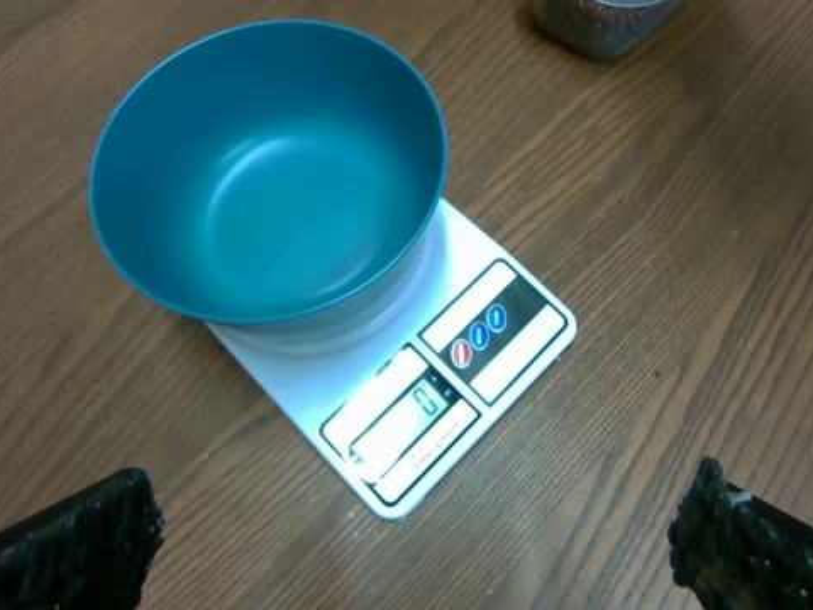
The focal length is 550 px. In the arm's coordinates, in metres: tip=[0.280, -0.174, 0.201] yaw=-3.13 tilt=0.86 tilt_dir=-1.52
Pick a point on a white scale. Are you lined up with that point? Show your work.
White scale: at (397, 378)
Going straight down, the gripper lands at: (441, 529)
Gap right in the image ≈ -0.023 m
Gap up in the image ≈ 0.075 m
Image right, in the arm's axes = (cos(yaw), sin(yaw)) = (cos(-3.13), sin(-3.13)) = (-1.000, -0.012)
Image up, in the arm's axes = (-sin(yaw), cos(yaw)) = (0.012, -1.000)
Move = gap right × image right + gap up × image up = -0.023 × (-1.000, -0.012) + 0.075 × (0.012, -1.000) = (0.024, -0.075) m
Target = tip + move = (0.280, -0.174) + (0.024, -0.075) = (0.304, -0.249) m
Distance to move = √(0.024² + (-0.075)²) = 0.079 m
Lined up (within 0.02 m)? 0.079 ≥ 0.02, so no
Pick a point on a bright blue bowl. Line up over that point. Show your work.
Bright blue bowl: at (268, 171)
Going straight down, the gripper lands at: (441, 529)
Gap right in the image ≈ -0.100 m
Gap up in the image ≈ 0.193 m
Image right, in the arm's axes = (cos(yaw), sin(yaw)) = (cos(-3.13), sin(-3.13)) = (-1.000, -0.012)
Image up, in the arm's axes = (-sin(yaw), cos(yaw)) = (0.012, -1.000)
Move = gap right × image right + gap up × image up = -0.100 × (-1.000, -0.012) + 0.193 × (0.012, -1.000) = (0.102, -0.192) m
Target = tip + move = (0.280, -0.174) + (0.102, -0.192) = (0.382, -0.366) m
Distance to move = √(0.102² + (-0.192)²) = 0.217 m
Lined up to begin with (within 0.02 m)? 0.217 ≥ 0.02, so no
